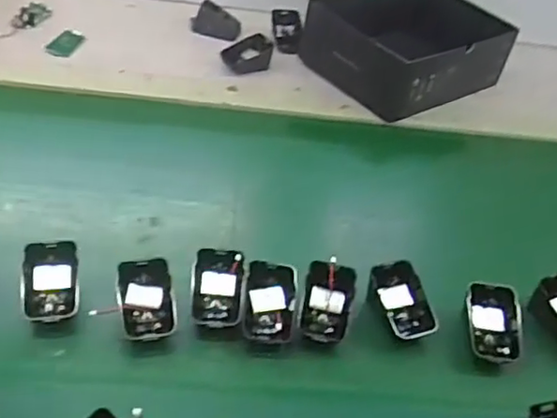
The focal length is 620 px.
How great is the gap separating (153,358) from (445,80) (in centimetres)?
51.8

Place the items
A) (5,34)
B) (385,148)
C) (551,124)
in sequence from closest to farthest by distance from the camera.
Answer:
(385,148)
(5,34)
(551,124)

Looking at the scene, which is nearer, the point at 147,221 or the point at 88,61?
the point at 147,221

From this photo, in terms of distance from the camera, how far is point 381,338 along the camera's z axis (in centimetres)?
55.2

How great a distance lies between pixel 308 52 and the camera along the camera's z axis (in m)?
0.866

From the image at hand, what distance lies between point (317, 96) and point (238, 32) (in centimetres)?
19.1

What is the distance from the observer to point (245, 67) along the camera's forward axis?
84.2 centimetres

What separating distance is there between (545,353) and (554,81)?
25.79 inches

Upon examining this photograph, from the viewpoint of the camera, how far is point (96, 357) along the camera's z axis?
0.507 metres

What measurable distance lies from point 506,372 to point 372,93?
39.9 cm

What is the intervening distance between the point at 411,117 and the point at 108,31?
44.7cm

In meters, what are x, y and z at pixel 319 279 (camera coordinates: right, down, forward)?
(0.036, 0.062, 0.543)

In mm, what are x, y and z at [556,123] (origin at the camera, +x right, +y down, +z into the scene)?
(465, -144, 1043)

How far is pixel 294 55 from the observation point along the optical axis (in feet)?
2.951

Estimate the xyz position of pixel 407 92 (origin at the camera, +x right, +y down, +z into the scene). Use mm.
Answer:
(162, -147, 780)

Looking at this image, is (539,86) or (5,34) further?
(539,86)

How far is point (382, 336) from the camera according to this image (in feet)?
1.816

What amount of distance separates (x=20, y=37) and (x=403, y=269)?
2.015 feet

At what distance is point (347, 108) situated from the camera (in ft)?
2.647

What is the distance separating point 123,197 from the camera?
64.5cm

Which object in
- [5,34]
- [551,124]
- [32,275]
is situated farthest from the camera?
[551,124]

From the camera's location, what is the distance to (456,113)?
0.885m
